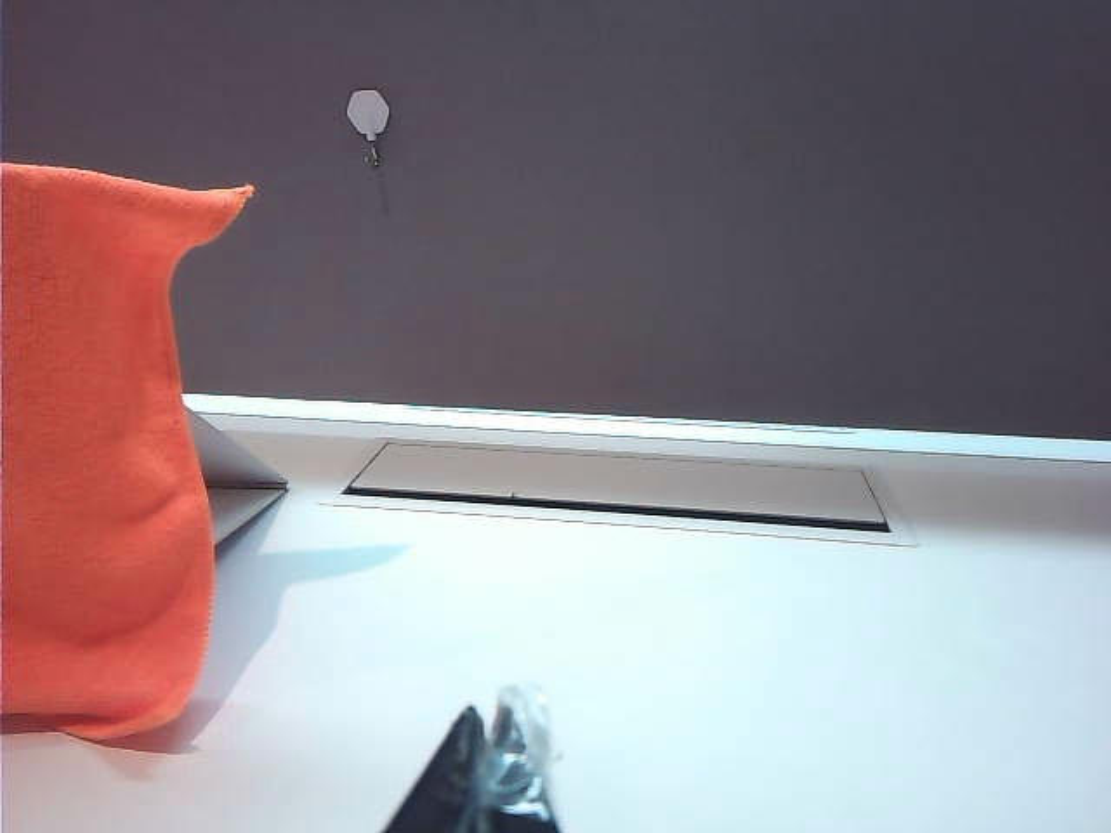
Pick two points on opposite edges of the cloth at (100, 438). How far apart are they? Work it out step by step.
True span ~ 23.7 cm
Opposite edges: (72, 732), (126, 180)
Span in the image = sqrt((126 - 72)**2 + (732 - 180)**2) = 555 px
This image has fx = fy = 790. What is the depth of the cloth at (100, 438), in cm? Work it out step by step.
Distance from the camera = focal length * true span / span in the image = 790 * 23.7 / 555 = 33.7 cm
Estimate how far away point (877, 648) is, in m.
0.400
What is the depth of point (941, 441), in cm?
61.0
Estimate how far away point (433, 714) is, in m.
0.355
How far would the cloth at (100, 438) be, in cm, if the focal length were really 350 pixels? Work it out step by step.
Distance from the camera = focal length * true span / span in the image = 350 * 23.7 / 555 = 14.9 cm
